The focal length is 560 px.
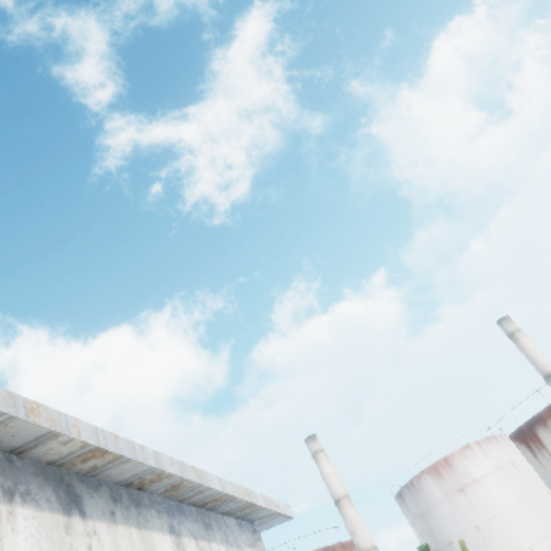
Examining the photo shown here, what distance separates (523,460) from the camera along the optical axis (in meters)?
61.9

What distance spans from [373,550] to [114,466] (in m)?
61.0

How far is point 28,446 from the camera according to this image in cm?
415

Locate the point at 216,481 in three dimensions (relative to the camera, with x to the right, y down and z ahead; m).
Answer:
(-0.75, 2.21, 6.73)

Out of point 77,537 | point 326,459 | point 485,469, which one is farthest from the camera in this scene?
point 326,459

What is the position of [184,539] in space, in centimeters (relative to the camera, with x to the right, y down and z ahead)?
(-102, 261, 622)

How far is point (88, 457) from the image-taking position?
15.4 ft

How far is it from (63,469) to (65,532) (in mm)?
503

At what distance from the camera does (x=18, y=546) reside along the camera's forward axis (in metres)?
3.80

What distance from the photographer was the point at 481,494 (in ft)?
191

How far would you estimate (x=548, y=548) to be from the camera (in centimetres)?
5597

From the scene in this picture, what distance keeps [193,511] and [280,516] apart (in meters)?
2.32

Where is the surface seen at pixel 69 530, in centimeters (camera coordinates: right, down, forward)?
(-159, 185, 441)

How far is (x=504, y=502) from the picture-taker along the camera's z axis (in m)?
57.7

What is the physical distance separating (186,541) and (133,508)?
38.5 inches

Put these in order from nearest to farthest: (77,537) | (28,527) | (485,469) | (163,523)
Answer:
(28,527), (77,537), (163,523), (485,469)

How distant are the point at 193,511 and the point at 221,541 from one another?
61 centimetres

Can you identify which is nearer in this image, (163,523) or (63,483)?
(63,483)

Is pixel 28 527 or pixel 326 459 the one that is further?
pixel 326 459

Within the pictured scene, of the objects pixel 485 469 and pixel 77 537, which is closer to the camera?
pixel 77 537

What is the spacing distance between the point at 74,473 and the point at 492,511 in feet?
194

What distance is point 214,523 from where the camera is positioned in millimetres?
7204

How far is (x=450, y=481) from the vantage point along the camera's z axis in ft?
194
